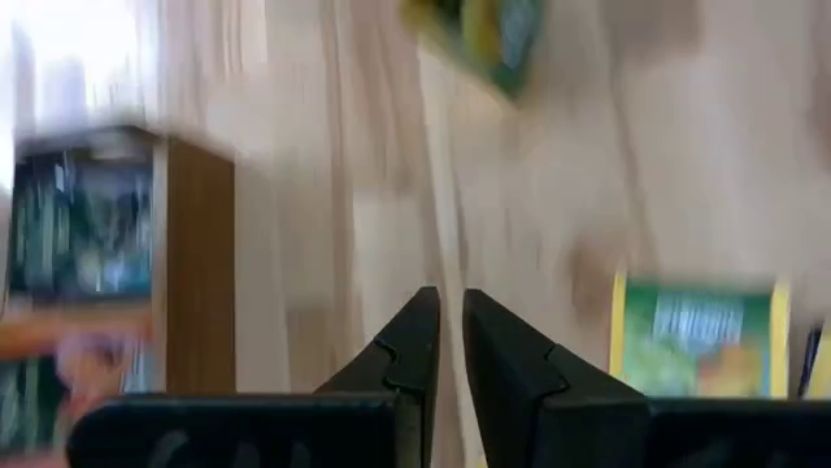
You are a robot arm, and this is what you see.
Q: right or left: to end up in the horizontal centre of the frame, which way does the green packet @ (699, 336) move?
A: left
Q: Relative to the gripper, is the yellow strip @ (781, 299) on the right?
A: yep
